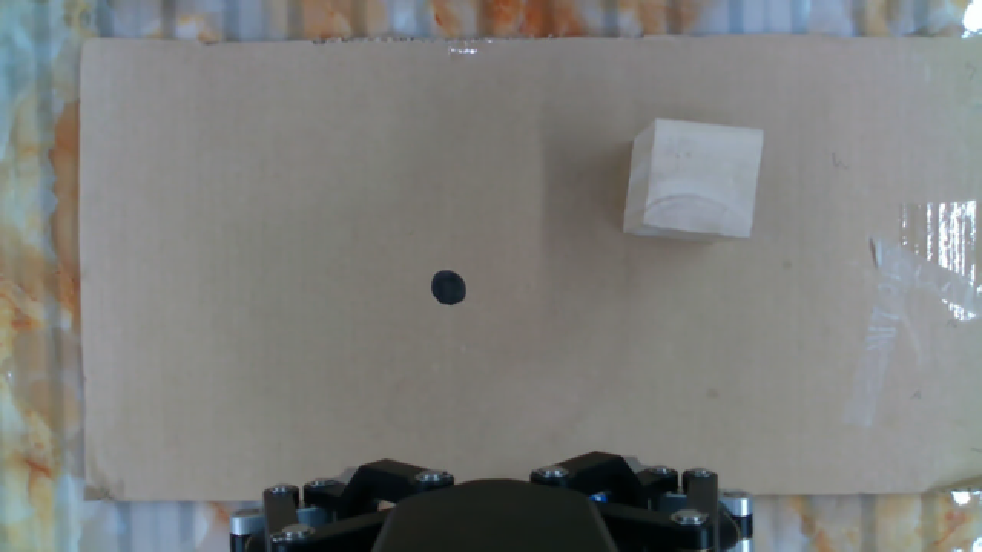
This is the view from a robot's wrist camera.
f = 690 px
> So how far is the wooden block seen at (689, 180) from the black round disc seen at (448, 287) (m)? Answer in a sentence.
Between the wooden block seen at (689, 180) and the black round disc seen at (448, 287), the distance is 0.160 m.
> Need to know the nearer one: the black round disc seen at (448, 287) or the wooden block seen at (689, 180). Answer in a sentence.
Out of the black round disc seen at (448, 287) and the wooden block seen at (689, 180), closest to the camera is the wooden block.
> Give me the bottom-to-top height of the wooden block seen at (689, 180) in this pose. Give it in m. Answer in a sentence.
As it sits, the wooden block seen at (689, 180) is 0.063 m tall.
